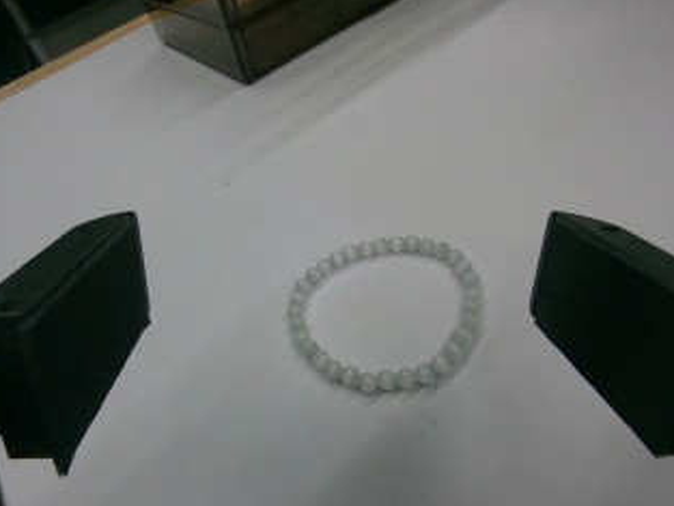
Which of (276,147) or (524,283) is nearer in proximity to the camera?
(524,283)

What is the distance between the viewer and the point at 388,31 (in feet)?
1.01

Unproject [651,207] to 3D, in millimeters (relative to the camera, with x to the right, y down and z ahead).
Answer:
(113, -16, 175)

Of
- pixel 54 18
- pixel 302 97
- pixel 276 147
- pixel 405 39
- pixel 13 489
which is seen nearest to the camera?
pixel 13 489

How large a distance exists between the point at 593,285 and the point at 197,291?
0.462ft

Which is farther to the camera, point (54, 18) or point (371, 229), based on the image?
point (54, 18)

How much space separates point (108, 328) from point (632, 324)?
0.292ft

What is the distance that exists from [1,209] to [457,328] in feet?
0.82

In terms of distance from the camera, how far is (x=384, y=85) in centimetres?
26.4

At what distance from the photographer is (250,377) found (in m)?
0.15

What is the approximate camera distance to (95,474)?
140mm

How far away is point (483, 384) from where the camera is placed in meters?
0.14

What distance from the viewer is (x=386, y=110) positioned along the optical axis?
246 millimetres

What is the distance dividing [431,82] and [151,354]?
0.20 metres

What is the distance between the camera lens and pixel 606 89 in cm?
22.6

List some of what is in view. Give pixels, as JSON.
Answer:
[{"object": "bracelet", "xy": [384, 315]}]

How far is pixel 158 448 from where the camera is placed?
5.60 inches

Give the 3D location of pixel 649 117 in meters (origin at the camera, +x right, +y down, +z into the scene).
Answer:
(0.134, -0.058, 0.208)
